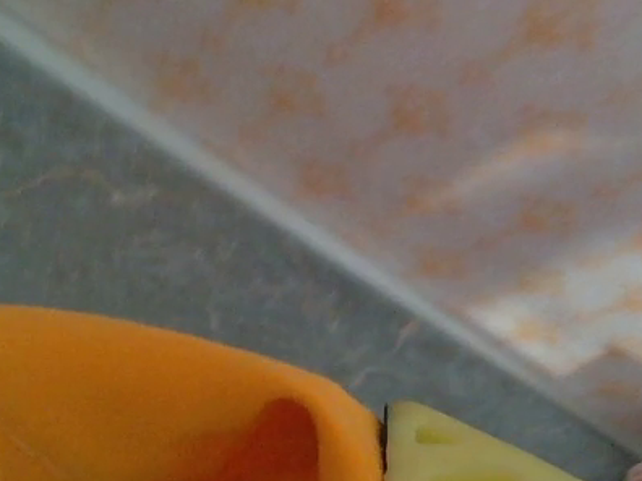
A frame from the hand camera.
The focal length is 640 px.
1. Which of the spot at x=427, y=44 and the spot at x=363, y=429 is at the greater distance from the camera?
The spot at x=427, y=44
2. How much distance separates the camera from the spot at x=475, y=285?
Approximately 61.3 cm
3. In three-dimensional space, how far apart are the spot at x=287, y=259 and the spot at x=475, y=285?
Approximately 19.1 cm
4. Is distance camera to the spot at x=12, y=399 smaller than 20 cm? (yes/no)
Yes
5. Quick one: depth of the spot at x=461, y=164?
Approximately 48.4 cm
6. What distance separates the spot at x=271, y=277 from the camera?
Approximately 53.5 cm
